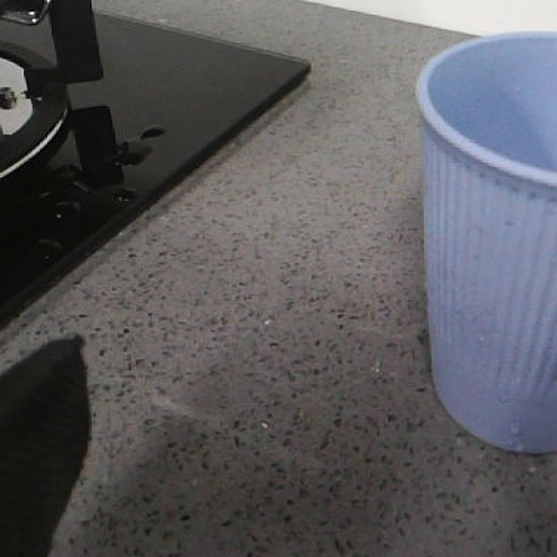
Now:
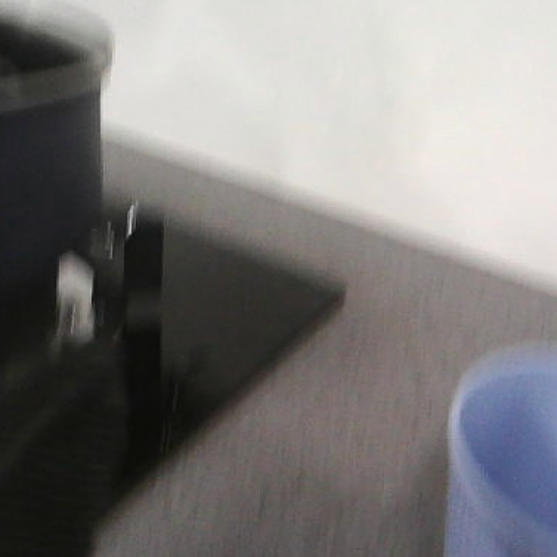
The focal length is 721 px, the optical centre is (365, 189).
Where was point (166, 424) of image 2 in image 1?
[123, 194]
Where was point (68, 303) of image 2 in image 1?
[0, 94]
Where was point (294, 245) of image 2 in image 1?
[249, 31]
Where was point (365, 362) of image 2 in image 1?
[336, 127]
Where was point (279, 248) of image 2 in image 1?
[233, 35]
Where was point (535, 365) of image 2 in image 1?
[514, 39]
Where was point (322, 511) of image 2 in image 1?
[301, 256]
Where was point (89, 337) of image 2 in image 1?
[28, 124]
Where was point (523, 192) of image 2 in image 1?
out of view
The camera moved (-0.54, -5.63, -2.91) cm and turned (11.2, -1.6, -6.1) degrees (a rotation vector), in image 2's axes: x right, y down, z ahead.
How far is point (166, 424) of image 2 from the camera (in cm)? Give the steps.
Same point in image 1: (123, 194)
Lens distortion: small
With the camera's turn undone = (123, 194) rotated by (-11.2, 1.6, 6.1) degrees = (135, 311)
Shift in y = 311 - 424 = -113 px
Pixels from centre = 311 - 189 = 122 px
Depth = (focal length * move down - pixels from centre * move ahead) / shift = (721 * (-5.63) - 122 * (-2.91)) / (-113) = (-4059.23 - (-355.02)) / (-113) = -3704.21 / (-113) = 32.8 cm
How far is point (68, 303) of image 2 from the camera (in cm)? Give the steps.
Same point in image 1: (0, 94)
Lens distortion: small
With the camera's turn undone = (0, 94) rotated by (-11.2, 1.6, 6.1) degrees = (33, 199)
Shift in y = 199 - 303 = -104 px
Pixels from centre = 199 - 189 = 10 px
Depth = (focal length * move down - pixels from centre * move ahead) / shift = (721 * (-5.63) - 10 * (-2.91)) / (-104) = (-4059.23 - (-29.1)) / (-104) = -4030.13 / (-104) = 38.8 cm
